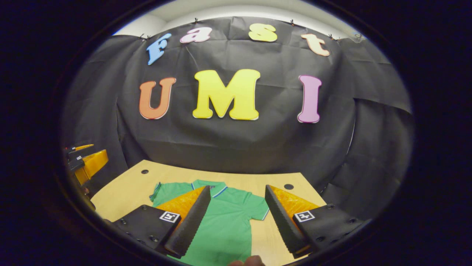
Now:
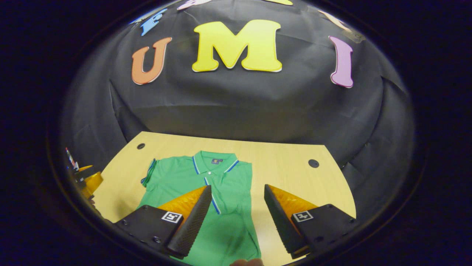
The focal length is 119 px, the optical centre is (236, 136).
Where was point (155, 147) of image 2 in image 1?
[159, 174]
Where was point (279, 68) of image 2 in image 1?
[257, 117]
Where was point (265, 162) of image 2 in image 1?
[248, 188]
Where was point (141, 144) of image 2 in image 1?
[145, 170]
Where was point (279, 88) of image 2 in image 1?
[257, 132]
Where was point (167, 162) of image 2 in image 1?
[171, 185]
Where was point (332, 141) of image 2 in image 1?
[305, 169]
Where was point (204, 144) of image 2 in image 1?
[199, 175]
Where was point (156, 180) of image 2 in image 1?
[161, 197]
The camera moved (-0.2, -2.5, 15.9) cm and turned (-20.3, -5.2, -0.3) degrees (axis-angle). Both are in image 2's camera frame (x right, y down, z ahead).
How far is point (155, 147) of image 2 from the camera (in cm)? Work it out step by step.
Match in image 1: (159, 174)
Lens distortion: too large to triangulate
Estimated depth ~ 49.5 cm
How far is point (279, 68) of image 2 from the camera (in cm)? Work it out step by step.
Match in image 1: (257, 117)
Lens distortion: too large to triangulate
Estimated depth ~ 35.6 cm
